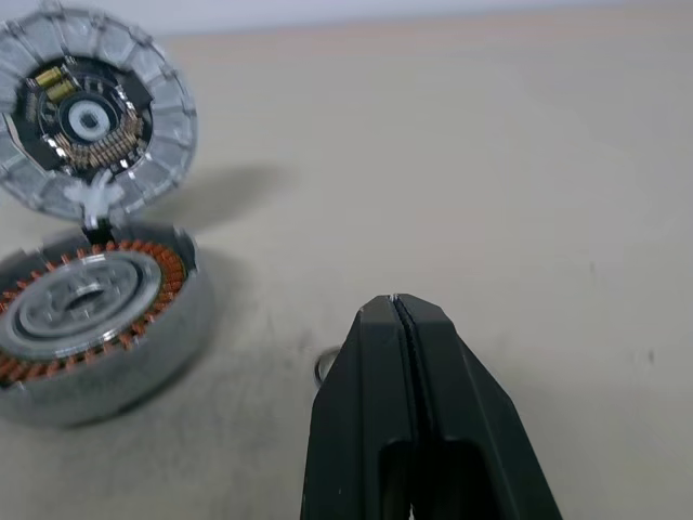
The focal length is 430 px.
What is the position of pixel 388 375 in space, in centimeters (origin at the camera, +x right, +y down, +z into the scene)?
(0.7, 1.8, 6.7)

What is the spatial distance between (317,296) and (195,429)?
7.0 centimetres

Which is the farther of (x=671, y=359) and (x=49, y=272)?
(x=49, y=272)

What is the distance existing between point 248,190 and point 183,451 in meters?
0.158

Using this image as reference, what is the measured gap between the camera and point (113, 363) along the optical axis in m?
0.135

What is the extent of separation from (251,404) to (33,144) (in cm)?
15.0

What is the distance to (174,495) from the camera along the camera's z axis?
123 millimetres

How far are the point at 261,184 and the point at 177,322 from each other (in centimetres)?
12.6

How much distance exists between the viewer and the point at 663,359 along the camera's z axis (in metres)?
0.132

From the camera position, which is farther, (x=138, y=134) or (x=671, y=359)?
(x=138, y=134)

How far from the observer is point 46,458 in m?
0.135

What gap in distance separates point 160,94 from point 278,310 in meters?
0.116

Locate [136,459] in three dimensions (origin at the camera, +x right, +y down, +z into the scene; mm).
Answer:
(-64, 62, 132)

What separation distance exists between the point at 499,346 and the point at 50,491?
14.7cm

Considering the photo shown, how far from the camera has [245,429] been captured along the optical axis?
137 mm

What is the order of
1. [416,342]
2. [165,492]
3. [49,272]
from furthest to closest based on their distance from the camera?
[49,272] → [165,492] → [416,342]

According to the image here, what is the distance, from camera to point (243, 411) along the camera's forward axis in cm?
14.3

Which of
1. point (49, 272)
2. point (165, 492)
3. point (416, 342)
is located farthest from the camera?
point (49, 272)

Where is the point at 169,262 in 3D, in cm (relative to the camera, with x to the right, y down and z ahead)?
(-7.2, 0.1, 17.7)

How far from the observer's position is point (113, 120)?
0.644 feet

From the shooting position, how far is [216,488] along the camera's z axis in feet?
0.405

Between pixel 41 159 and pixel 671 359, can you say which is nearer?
pixel 671 359

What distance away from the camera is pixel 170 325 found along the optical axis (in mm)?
147
